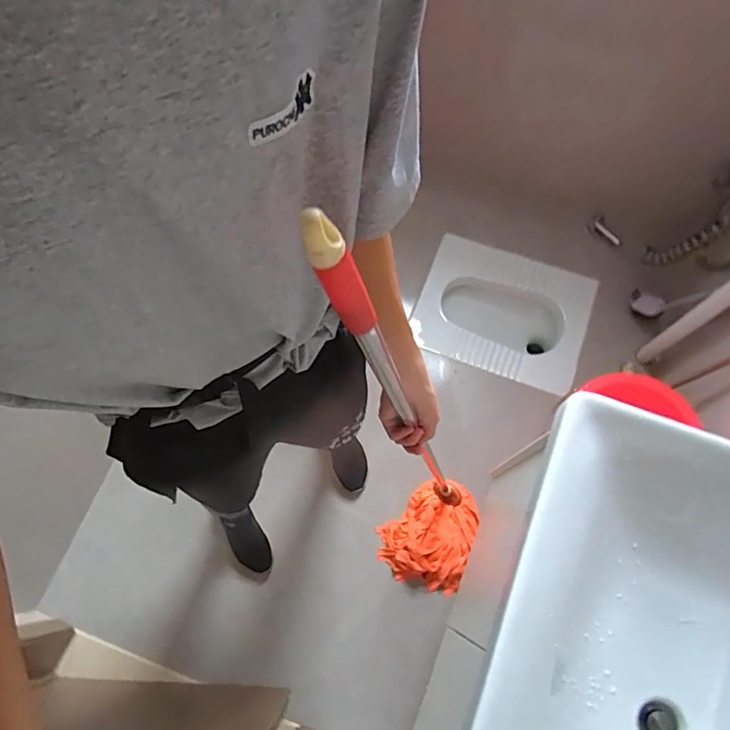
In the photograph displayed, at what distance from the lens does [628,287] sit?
1774 millimetres

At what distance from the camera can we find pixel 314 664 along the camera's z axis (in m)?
1.28

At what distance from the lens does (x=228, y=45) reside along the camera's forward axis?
0.804ft

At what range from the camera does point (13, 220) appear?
0.751ft

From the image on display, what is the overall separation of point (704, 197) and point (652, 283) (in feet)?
0.92

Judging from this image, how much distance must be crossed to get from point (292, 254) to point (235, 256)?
0.204ft

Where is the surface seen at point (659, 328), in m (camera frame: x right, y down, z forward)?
(0.946, -0.099, 1.646)

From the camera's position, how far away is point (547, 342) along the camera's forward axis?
182.4 centimetres

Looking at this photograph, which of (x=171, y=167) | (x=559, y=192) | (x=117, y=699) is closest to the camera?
(x=171, y=167)

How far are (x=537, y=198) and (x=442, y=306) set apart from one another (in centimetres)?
68.9

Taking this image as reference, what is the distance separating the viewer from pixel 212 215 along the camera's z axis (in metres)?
0.30

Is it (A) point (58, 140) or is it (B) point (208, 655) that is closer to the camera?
(A) point (58, 140)

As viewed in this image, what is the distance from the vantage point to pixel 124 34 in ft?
0.70

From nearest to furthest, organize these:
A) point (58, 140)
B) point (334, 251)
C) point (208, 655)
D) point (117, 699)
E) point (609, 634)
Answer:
point (58, 140), point (334, 251), point (609, 634), point (117, 699), point (208, 655)

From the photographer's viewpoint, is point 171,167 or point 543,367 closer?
point 171,167

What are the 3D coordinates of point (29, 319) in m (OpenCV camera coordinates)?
(-0.184, -0.023, 0.270)

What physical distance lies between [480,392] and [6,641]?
1.45 metres

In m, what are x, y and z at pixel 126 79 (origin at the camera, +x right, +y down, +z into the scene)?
(-0.101, -0.117, 0.223)

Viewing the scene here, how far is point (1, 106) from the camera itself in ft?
0.65

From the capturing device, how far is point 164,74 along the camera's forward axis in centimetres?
23.3

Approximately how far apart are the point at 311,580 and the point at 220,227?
1.33 meters

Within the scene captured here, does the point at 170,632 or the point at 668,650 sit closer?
the point at 668,650

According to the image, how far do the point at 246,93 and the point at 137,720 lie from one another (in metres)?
1.31
